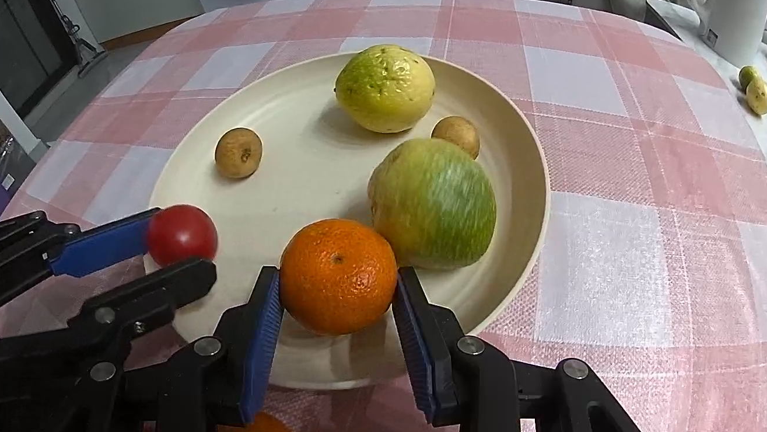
Straight-line distance, the orange at (338, 266) to the big green fruit at (431, 197): 39 millimeters.
Along the camera's viewing axis, the red tomato at (182, 232) is 130 millimeters out.
A grasp on the big green fruit at (431, 197) requires a jaw opening of about 46 millimeters.
The orange at (338, 266) has a width of 37 millimeters.
